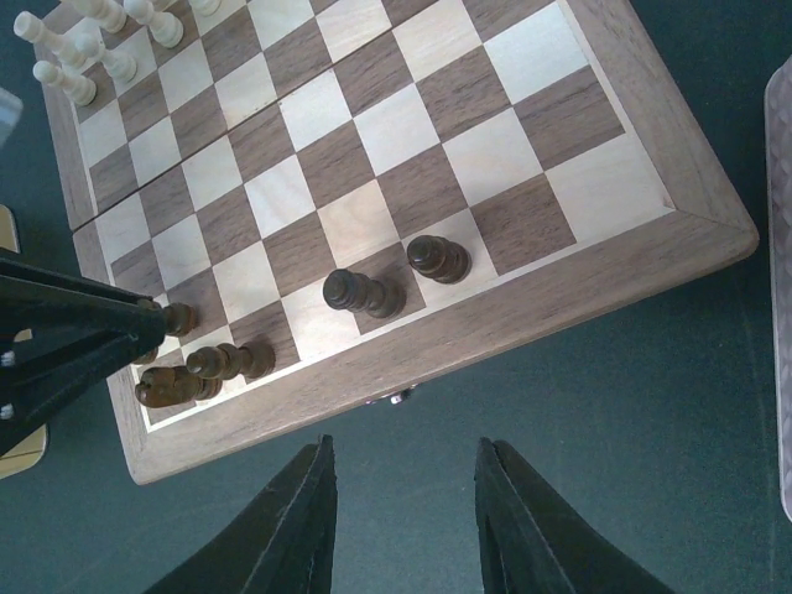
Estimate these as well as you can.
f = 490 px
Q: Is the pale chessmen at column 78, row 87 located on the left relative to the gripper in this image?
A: yes
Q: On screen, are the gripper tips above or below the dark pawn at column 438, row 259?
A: Below.
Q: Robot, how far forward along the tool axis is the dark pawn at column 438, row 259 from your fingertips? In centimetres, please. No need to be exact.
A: Approx. 7 centimetres.
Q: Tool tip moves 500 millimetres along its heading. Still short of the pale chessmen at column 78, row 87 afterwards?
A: no
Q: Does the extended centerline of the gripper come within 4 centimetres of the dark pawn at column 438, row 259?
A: yes
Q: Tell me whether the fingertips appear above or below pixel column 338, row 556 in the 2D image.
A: Above.
